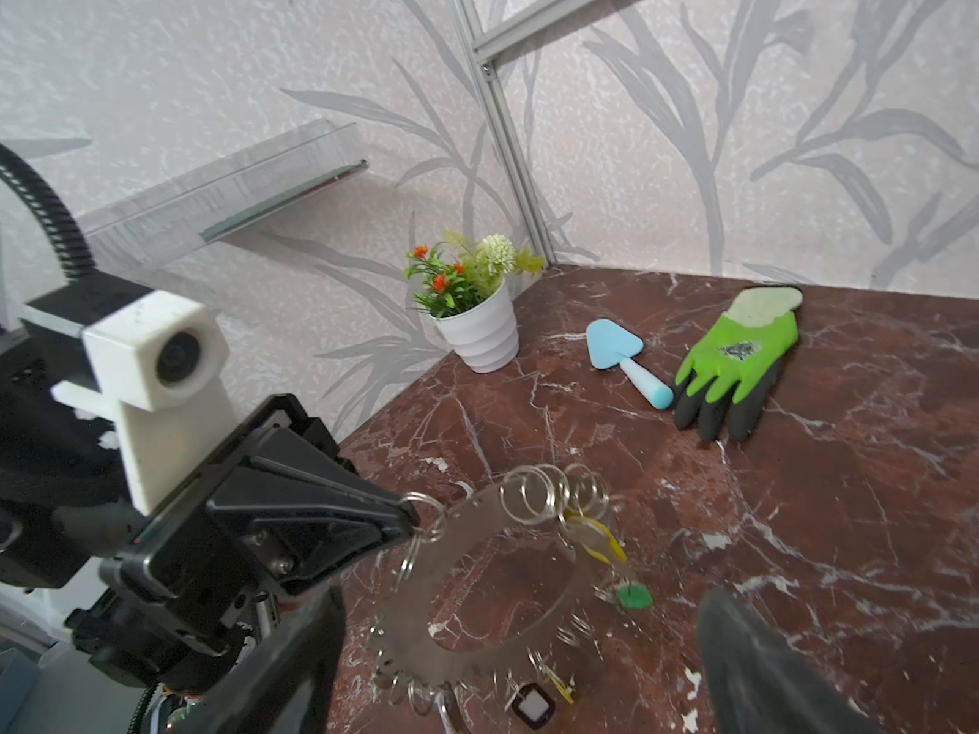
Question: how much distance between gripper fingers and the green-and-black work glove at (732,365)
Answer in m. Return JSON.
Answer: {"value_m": 0.441}

